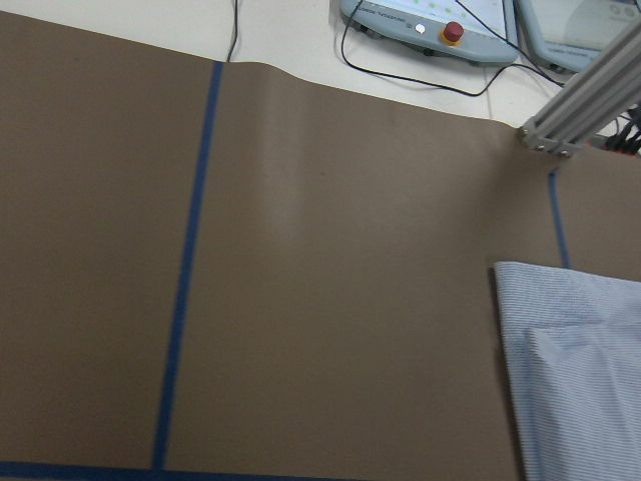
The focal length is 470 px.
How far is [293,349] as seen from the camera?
0.401 meters

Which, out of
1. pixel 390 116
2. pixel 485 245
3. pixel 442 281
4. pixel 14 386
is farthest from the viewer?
pixel 390 116

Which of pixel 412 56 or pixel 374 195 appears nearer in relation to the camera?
pixel 374 195

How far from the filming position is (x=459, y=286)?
1.530 feet

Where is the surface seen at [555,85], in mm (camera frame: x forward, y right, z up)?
(793, 400, 269)

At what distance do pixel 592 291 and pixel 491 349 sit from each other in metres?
0.145

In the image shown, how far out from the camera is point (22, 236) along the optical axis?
0.381 m

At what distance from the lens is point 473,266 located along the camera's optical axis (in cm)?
48.0

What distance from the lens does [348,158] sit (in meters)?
0.494

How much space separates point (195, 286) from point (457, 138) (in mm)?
342

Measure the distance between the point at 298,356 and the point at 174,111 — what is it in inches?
10.55

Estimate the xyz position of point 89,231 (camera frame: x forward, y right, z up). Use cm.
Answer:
(39.6, -19.7, 1.0)

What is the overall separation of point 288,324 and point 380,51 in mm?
494

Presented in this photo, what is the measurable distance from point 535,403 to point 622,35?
35.0 centimetres

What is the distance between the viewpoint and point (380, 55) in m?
0.715

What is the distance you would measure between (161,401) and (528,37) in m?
0.809

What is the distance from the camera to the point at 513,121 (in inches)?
28.79

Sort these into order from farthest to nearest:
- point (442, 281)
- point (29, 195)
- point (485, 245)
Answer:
point (485, 245), point (442, 281), point (29, 195)

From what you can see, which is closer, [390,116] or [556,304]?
[556,304]

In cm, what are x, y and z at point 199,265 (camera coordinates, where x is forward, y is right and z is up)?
(40.9, -10.6, -1.9)

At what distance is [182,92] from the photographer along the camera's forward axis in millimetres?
474

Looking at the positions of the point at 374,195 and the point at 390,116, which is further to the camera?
the point at 390,116

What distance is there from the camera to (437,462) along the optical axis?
0.391 meters
